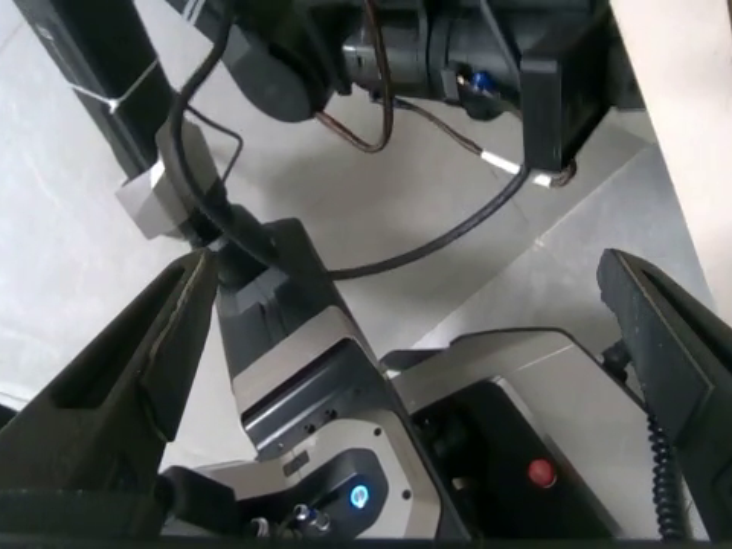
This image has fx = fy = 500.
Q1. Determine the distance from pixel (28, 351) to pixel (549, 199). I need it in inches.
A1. 36.8 in

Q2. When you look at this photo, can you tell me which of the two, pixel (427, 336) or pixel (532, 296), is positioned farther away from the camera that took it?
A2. pixel (427, 336)

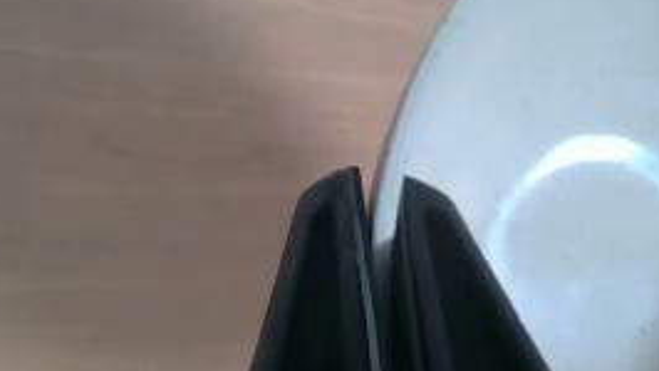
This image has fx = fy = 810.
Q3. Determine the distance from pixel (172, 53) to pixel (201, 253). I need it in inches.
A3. 2.8 in

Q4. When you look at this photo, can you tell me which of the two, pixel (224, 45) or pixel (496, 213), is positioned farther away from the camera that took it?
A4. pixel (224, 45)

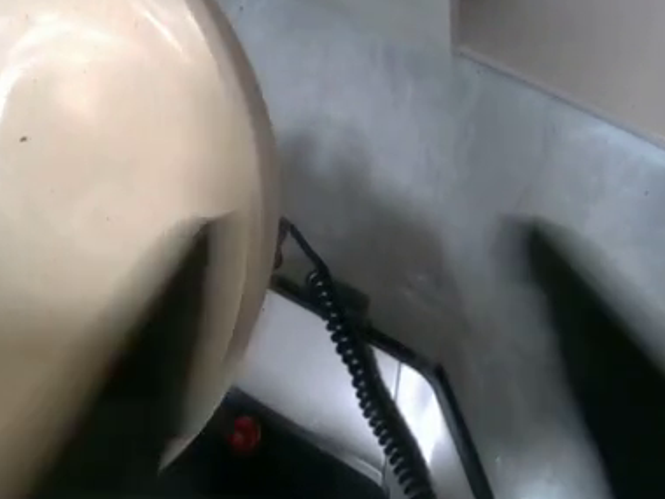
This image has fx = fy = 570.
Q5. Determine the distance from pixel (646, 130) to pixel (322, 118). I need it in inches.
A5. 13.4 in

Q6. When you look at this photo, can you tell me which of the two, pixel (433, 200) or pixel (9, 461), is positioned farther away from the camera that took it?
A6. pixel (433, 200)

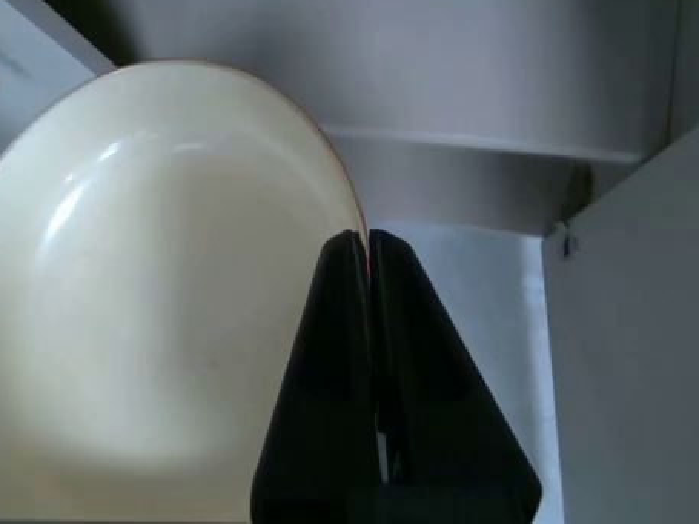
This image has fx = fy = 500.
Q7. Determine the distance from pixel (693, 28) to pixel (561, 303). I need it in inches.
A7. 11.3 in

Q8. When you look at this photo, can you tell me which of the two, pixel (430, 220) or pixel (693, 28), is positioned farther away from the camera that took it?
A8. pixel (430, 220)

